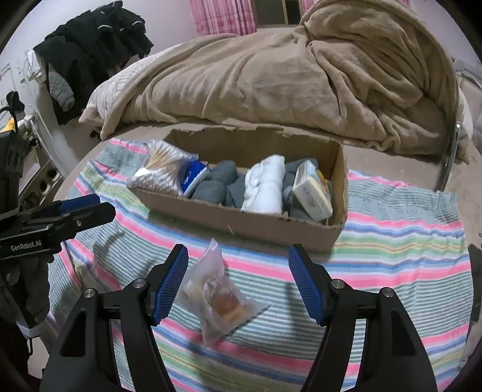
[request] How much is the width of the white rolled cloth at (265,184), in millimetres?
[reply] 42 millimetres.
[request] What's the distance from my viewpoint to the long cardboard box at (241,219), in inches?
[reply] 6.7 inches.
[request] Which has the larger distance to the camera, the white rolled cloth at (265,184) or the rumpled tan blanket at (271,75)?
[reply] The rumpled tan blanket.
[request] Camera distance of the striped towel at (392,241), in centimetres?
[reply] 16.6 centimetres.
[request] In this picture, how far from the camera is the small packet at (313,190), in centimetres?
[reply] 16.3 centimetres.
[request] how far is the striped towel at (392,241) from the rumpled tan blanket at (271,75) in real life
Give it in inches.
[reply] 15.0 inches.
